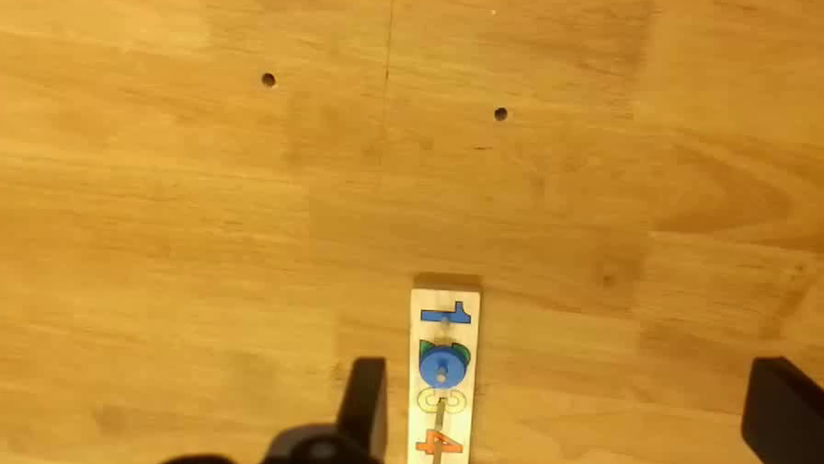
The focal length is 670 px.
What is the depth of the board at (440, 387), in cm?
55.7
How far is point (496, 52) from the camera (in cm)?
44.0
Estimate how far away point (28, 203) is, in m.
0.516
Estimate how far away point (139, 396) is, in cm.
59.6
